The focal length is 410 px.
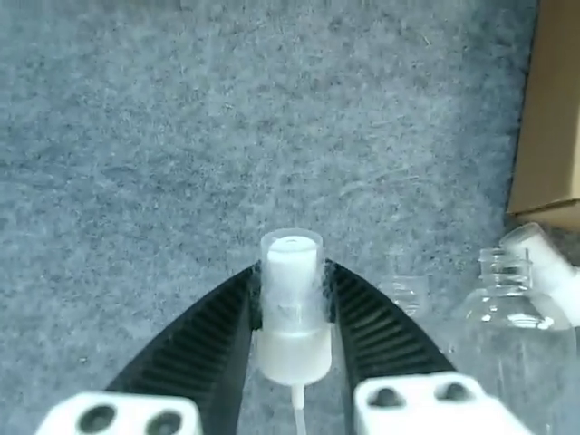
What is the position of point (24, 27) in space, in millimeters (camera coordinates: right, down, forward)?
(-124, -88, 190)

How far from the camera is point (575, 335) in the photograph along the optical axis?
0.177 metres

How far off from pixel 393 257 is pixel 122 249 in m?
0.118

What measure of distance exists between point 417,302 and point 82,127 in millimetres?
168

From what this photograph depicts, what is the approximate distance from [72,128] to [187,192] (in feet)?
0.195

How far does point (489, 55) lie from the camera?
19.2cm

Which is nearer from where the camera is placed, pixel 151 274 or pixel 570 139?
pixel 570 139

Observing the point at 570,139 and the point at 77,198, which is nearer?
the point at 570,139

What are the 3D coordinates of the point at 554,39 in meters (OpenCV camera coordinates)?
(0.112, -0.075, 0.173)

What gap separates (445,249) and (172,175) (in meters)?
0.125

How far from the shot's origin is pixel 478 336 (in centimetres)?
17.7

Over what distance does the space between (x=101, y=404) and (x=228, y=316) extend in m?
0.041

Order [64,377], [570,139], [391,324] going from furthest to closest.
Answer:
[64,377]
[570,139]
[391,324]

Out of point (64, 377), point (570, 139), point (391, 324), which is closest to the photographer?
point (391, 324)

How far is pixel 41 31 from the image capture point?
0.190 m

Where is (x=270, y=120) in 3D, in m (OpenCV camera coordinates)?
(-0.009, -0.044, 0.186)

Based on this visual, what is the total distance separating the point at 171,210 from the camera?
0.181 metres

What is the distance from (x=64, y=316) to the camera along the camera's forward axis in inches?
6.90

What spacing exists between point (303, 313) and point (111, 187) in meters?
0.109

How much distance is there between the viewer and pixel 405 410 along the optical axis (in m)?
0.073

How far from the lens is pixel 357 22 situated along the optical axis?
7.57 inches

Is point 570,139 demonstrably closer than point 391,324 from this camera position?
No

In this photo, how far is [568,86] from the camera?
0.507 ft
